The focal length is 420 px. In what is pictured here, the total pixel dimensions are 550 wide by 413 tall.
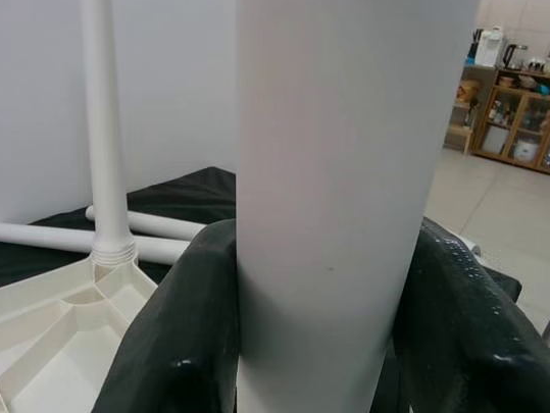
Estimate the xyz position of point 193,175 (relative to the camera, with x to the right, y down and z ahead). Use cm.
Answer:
(-15.5, -5.8, 80.5)

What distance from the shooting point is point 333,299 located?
2.66 inches

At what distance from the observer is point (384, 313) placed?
0.241 feet

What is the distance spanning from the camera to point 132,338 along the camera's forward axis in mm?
63

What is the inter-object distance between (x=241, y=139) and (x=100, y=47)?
0.412 metres

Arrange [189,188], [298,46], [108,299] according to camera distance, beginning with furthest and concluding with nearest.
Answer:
[189,188]
[108,299]
[298,46]

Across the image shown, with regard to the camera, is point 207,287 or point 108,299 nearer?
point 207,287

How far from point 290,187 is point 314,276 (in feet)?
0.049

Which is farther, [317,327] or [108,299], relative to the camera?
[108,299]

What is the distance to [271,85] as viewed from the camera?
0.059m

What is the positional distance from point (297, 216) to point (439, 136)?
24mm

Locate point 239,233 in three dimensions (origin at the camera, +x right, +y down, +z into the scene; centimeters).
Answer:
(-0.6, 0.5, 7.3)

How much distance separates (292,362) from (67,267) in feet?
1.337

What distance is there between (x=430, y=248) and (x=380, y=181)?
0.072 feet

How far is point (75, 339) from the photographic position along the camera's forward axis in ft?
1.195

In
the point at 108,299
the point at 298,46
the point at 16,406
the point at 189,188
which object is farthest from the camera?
the point at 189,188

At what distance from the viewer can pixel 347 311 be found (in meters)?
0.069

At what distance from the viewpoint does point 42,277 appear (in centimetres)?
41.8

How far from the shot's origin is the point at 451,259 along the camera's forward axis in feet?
0.231

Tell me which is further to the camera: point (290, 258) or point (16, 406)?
point (16, 406)

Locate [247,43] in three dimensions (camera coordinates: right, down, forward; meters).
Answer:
(-0.004, -0.024, 0.061)

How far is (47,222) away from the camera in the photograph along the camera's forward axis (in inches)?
24.84
